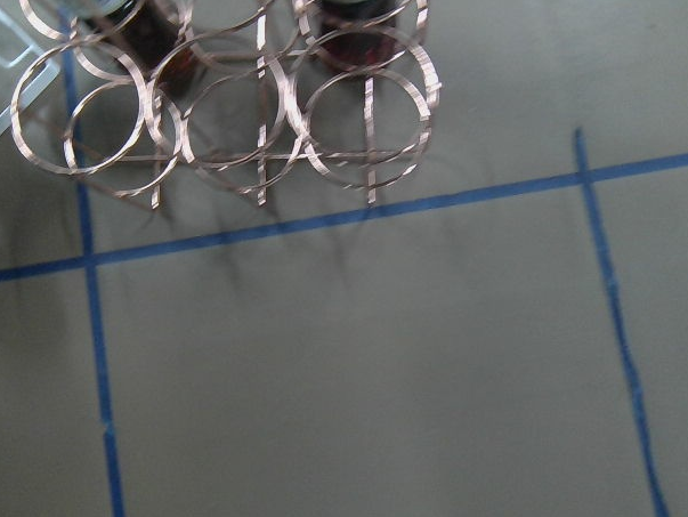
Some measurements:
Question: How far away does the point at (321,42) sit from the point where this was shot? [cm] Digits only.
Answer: 37.1

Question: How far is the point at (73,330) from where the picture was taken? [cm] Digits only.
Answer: 43.0

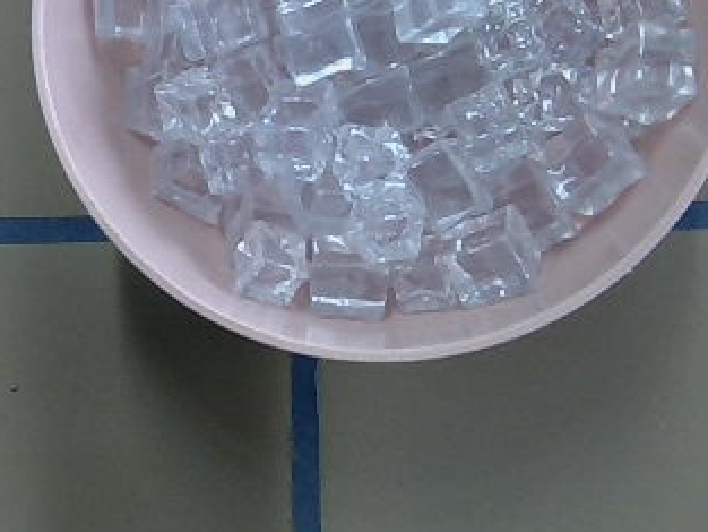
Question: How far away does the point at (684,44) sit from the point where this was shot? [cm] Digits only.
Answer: 31.8

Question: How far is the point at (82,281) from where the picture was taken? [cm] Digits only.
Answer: 38.7

